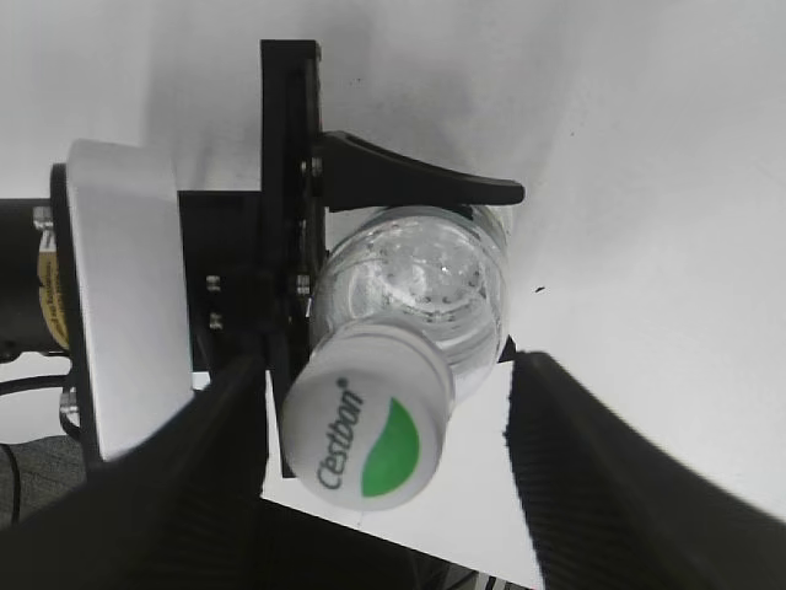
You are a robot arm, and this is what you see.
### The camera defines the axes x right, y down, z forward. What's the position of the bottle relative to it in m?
(0.004, 0.008, 0.160)

